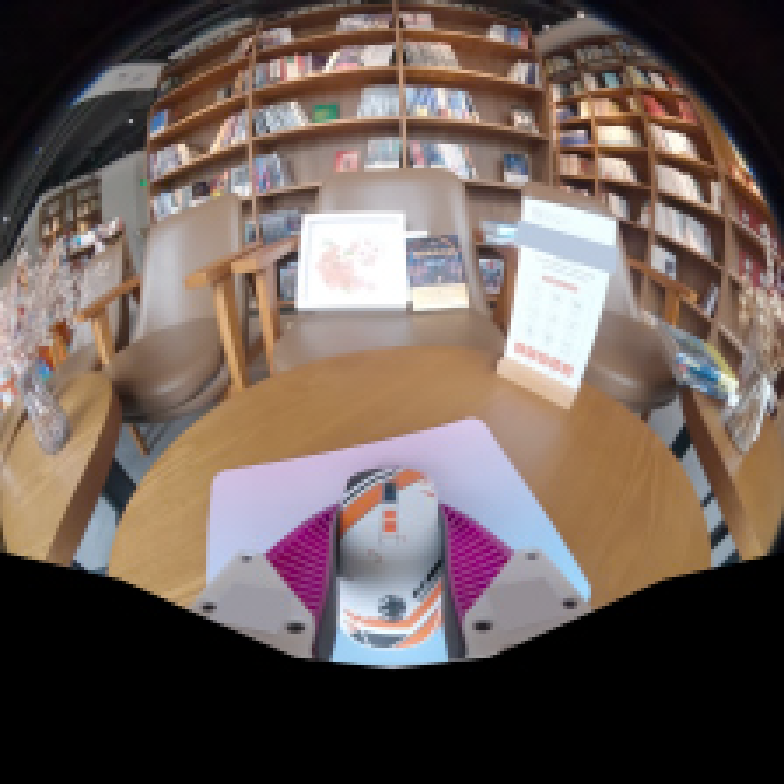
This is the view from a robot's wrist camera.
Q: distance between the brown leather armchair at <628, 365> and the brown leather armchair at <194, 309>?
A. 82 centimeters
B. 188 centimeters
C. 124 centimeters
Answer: C.
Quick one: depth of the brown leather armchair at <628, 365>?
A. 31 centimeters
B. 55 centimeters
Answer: B.
